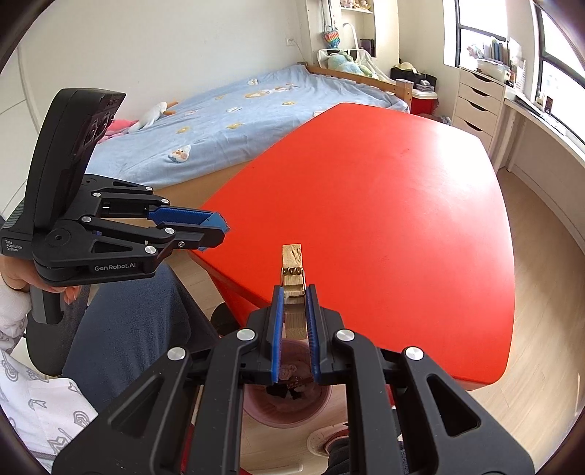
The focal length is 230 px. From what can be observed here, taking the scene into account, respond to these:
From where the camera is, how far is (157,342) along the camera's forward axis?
0.248 metres

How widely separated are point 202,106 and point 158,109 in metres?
0.386

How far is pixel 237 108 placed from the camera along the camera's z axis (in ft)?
3.284

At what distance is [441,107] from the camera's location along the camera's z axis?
151.8 centimetres

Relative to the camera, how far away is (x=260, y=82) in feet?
4.488

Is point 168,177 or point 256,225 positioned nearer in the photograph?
point 256,225

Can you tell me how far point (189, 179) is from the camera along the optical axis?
683 mm

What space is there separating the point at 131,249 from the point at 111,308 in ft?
0.610

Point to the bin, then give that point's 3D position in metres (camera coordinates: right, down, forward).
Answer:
[256, 413], at (-0.076, 0.378, 0.368)

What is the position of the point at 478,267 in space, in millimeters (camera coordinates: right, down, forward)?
(255, 42, 228)

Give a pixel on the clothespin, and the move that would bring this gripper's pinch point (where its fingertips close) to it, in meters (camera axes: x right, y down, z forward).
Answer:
(291, 259), offset (-0.001, -0.023, 0.004)

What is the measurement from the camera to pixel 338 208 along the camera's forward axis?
32.9cm

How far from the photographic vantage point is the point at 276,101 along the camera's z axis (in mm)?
983

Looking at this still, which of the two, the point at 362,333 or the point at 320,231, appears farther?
the point at 320,231

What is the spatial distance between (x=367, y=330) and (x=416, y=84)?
216.7 centimetres

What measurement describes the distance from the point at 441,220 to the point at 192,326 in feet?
1.443

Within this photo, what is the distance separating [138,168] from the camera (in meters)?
0.629

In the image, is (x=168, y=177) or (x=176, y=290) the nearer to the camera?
(x=176, y=290)

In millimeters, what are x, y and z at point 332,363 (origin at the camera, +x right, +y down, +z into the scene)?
(13, 42, 65)
